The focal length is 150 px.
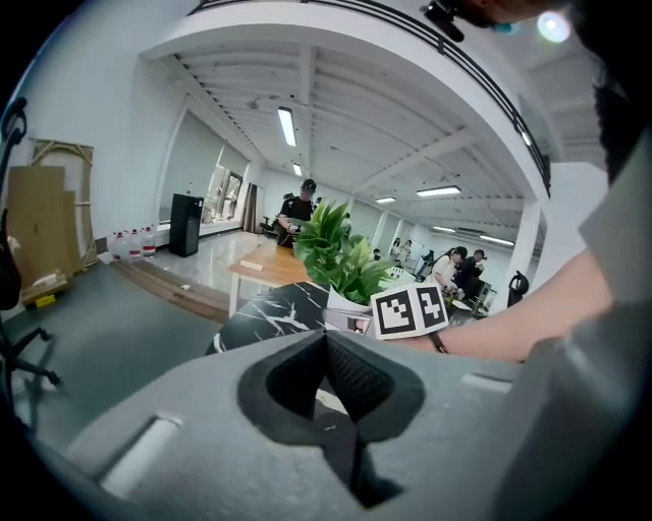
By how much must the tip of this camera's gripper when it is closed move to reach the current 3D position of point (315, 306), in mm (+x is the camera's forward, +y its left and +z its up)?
(284, 36, -72)

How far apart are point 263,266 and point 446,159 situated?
10.262ft

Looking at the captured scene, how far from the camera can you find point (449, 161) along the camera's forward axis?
6.256 ft

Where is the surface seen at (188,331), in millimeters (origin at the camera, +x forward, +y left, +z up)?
(812, 961, -507)

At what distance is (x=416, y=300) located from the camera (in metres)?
0.18

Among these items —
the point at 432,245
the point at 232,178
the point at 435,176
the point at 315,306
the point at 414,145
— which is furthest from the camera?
the point at 432,245

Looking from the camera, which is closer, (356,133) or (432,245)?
(356,133)

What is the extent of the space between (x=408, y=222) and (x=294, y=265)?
4812mm

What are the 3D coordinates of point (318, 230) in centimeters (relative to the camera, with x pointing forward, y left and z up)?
(26.8, 1.3, 5.1)

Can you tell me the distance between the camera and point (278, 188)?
5.19 metres

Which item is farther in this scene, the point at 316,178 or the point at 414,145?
the point at 316,178

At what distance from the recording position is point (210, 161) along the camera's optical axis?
106.11 inches

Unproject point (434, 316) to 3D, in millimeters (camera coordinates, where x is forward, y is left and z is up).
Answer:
(173, -144, -77)

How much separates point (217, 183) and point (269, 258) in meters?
3.76

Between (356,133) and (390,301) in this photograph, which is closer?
(390,301)

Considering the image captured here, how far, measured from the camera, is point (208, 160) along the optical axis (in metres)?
2.61

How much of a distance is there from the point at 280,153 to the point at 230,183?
1809 mm

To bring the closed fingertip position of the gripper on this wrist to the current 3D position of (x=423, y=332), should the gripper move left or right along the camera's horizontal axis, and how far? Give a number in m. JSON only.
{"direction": "right", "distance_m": 0.112}

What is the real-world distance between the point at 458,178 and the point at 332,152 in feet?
9.24

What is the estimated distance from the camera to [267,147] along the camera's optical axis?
12.562 feet

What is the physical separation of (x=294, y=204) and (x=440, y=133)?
86.36 inches

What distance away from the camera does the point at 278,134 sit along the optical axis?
2.97m

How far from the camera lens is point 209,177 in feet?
9.59

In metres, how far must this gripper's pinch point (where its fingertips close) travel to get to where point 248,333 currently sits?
0.21

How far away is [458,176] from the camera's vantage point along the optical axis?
2160 mm

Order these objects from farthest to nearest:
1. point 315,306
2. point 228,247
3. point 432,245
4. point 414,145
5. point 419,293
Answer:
point 432,245 > point 228,247 > point 414,145 > point 315,306 > point 419,293

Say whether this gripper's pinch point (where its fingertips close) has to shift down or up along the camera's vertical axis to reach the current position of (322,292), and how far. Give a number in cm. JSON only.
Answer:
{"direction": "down", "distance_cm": 5.5}
